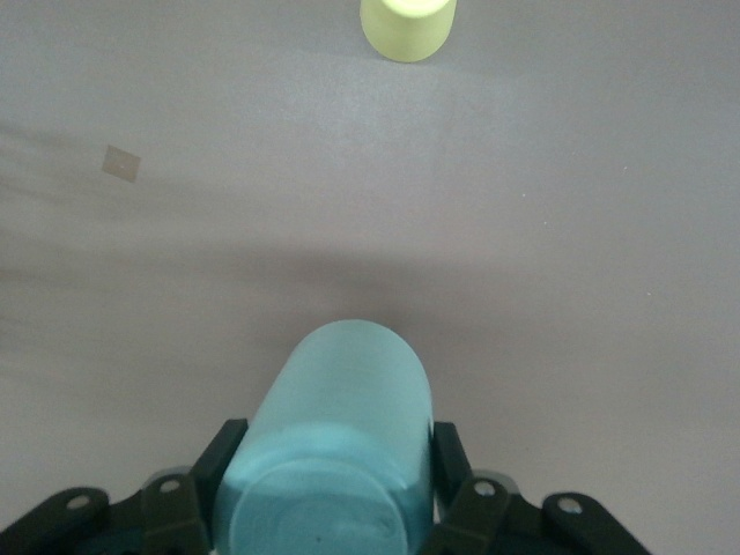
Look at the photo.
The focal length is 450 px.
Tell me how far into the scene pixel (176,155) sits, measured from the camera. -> It's roughly 15.3in from the lens.
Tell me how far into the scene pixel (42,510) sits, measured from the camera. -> It's roughly 3.9in from the lens.
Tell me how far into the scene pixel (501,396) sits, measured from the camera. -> It's roughly 17.4in from the lens.
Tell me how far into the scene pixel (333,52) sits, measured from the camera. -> It's roughly 14.5in from the lens.
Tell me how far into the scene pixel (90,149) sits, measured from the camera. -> It's roughly 15.2in from the lens.
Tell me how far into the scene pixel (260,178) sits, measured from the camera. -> It's roughly 15.4in from the lens.
